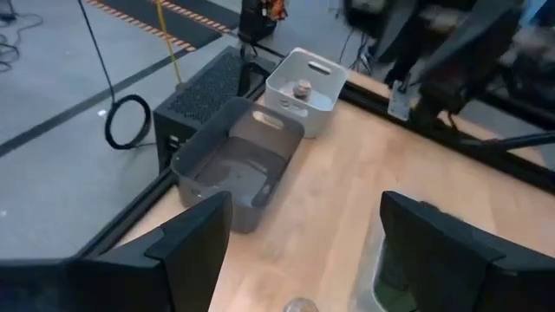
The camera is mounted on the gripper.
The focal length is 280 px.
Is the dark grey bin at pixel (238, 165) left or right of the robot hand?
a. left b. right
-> a
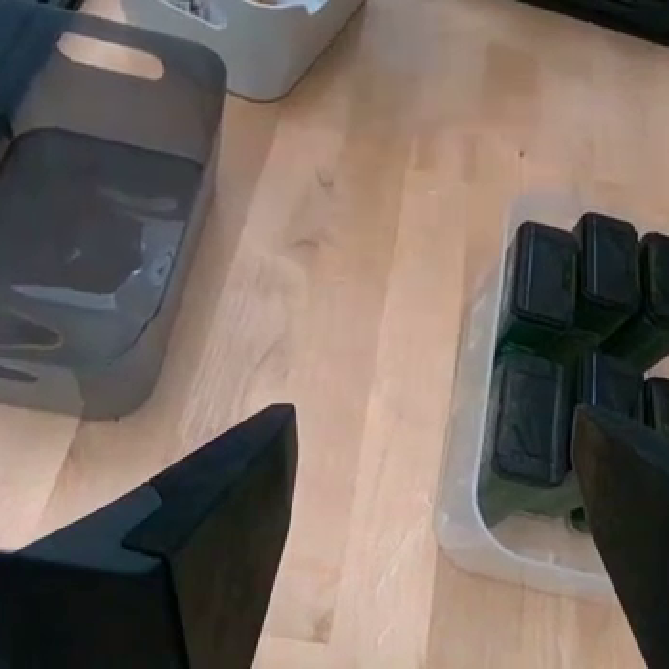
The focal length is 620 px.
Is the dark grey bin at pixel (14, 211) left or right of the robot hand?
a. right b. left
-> b
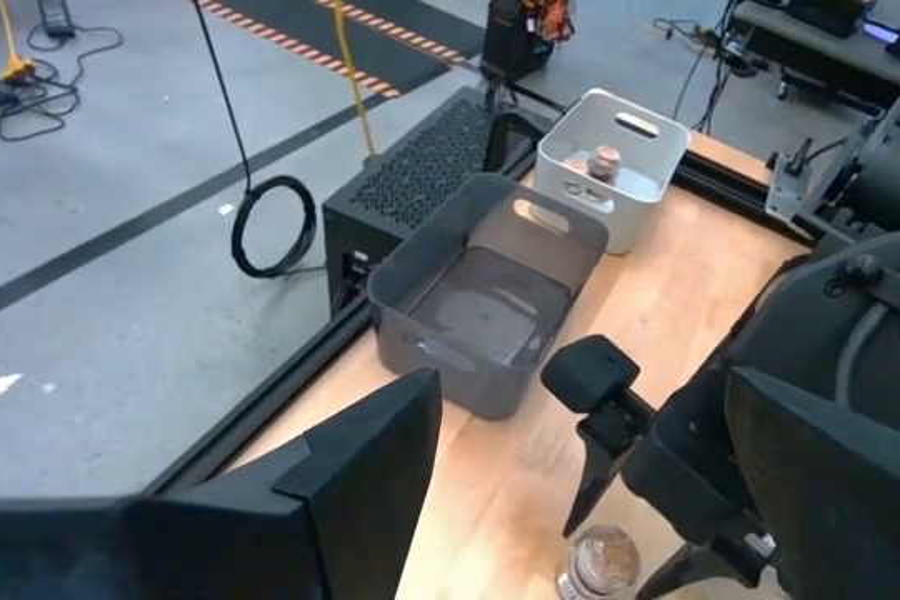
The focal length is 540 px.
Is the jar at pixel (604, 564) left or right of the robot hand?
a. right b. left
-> a
